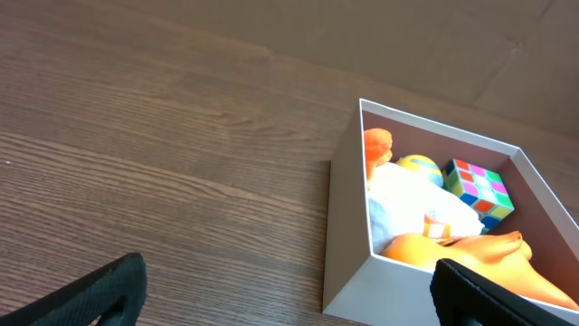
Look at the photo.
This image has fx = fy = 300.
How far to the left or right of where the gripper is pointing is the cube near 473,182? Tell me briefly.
About 7.8 inches to the right.

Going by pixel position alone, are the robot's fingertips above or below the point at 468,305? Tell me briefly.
The robot's fingertips appear above the point at 468,305 in the image.

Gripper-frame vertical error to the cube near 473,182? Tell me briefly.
Move 3.3 inches down.

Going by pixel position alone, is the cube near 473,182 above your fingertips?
Yes.

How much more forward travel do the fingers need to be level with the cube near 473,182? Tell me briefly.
Estimated 8.1 inches.

